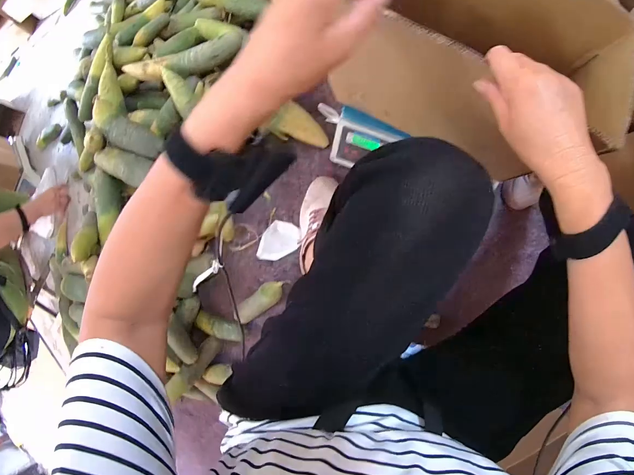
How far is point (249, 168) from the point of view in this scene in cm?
26.1

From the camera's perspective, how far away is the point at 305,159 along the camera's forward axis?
704 mm

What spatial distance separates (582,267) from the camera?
0.197 metres

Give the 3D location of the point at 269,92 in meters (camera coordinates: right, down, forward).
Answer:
(-0.031, -0.086, 0.188)

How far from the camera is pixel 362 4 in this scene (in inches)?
7.15

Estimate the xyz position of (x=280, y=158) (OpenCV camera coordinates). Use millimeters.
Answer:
(-30, -63, 266)

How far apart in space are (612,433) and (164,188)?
1.237 feet

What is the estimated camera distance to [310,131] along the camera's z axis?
0.664m

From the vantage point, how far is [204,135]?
0.191 meters

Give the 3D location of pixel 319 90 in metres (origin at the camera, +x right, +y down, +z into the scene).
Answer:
(-0.002, -0.317, 0.678)

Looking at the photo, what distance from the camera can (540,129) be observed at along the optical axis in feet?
0.621

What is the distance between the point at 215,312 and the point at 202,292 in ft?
0.170

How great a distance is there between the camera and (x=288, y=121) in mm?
652

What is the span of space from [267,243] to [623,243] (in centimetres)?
64.2

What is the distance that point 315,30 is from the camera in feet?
0.570
